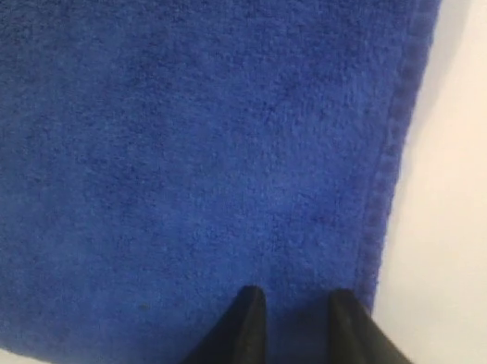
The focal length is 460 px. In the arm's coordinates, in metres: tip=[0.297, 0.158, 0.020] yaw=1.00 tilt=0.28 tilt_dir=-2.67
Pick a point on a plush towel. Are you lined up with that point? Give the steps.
Plush towel: pixel (200, 150)
Spot straight below the gripper: (301, 306)
Error right in the image: about -0.030 m
Error up in the image: about 0.044 m
Image right, in the arm's axes = (cos(yaw), sin(yaw)) = (cos(1.00), sin(1.00)) = (0.540, 0.841)
Image up, in the arm's axes = (-sin(yaw), cos(yaw)) = (-0.841, 0.540)
Move = error right * image right + error up * image up = -0.030 * (0.540, 0.841) + 0.044 * (-0.841, 0.540) = (-0.053, -0.001) m
New position = tip + move = (0.297, 0.158) + (-0.053, -0.001) = (0.244, 0.157) m
Length of the move = sqrt((-0.053)^2 + (-0.001)^2) = 0.053 m
Lined up (within 0.02 m)? 0.053 >= 0.02, so no
